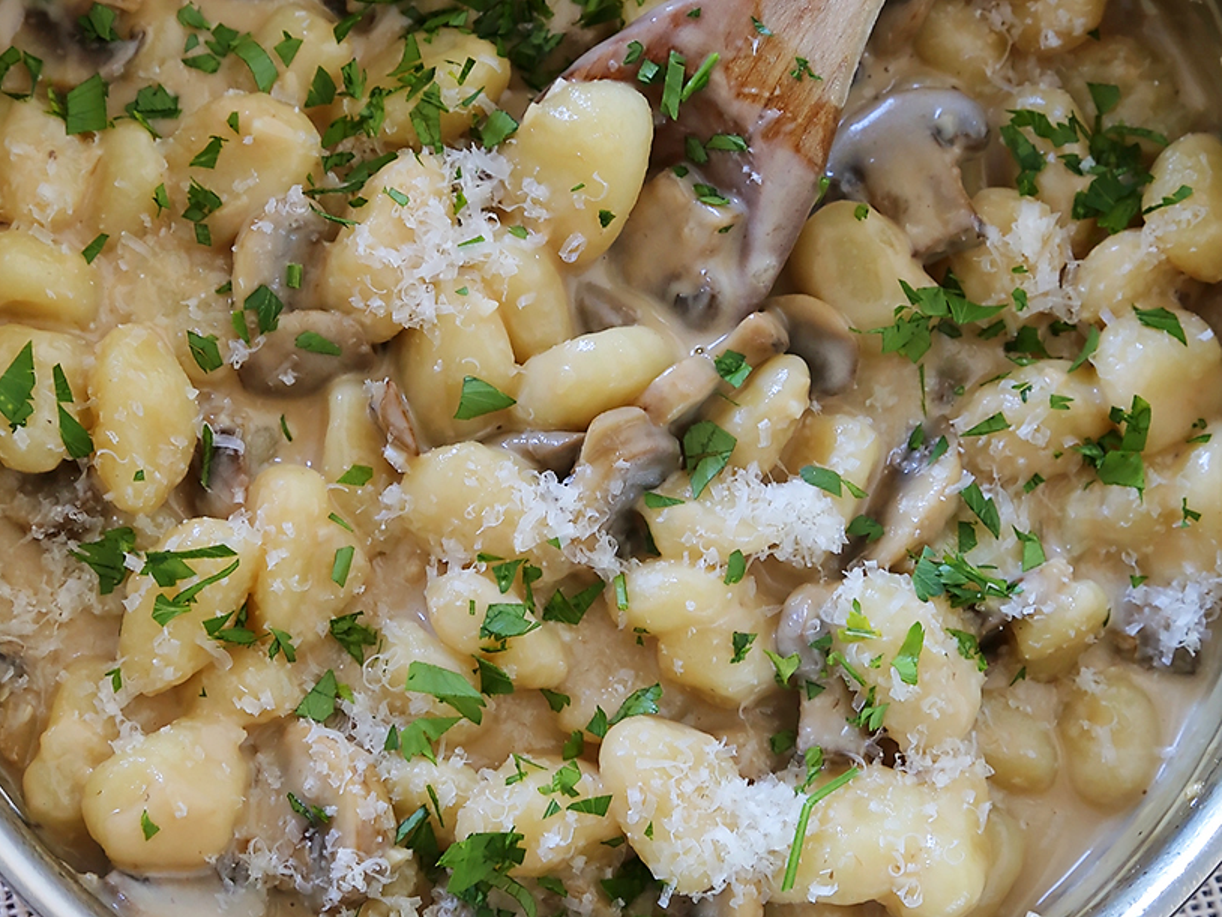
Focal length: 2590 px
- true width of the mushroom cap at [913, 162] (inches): 1.2
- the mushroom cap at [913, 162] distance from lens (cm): 44.6
